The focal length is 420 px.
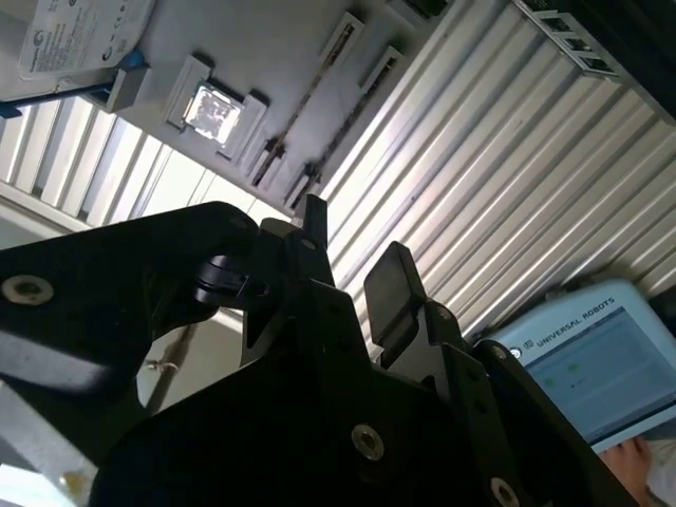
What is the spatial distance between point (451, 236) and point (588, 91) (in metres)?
0.156

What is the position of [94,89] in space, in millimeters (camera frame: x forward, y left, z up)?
(274, 161, 108)

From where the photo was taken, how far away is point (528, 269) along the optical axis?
403mm

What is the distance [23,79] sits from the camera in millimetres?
203

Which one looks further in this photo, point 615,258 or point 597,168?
point 615,258

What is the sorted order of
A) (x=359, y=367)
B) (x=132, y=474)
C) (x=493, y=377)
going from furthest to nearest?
(x=493, y=377) → (x=359, y=367) → (x=132, y=474)

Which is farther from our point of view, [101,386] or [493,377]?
[493,377]

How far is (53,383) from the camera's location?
2.46 inches

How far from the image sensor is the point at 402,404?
79 millimetres

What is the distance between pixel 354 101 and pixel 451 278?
0.630 feet

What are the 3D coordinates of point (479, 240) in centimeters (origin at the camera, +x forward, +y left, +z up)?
(38.7, -13.1, 1.2)

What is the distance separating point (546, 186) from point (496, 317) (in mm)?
144

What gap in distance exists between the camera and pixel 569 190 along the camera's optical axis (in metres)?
0.363

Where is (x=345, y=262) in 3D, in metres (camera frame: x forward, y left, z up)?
(0.398, -0.008, -0.009)

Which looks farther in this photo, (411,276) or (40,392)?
(411,276)

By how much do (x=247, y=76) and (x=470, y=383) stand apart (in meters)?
0.288

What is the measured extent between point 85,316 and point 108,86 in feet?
0.914

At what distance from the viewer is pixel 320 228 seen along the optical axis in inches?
4.99

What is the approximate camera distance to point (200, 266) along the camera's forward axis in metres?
0.094

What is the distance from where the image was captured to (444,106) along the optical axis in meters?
0.328

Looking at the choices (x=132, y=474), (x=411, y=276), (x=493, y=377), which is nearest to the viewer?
(x=132, y=474)

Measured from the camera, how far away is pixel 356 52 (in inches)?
11.87
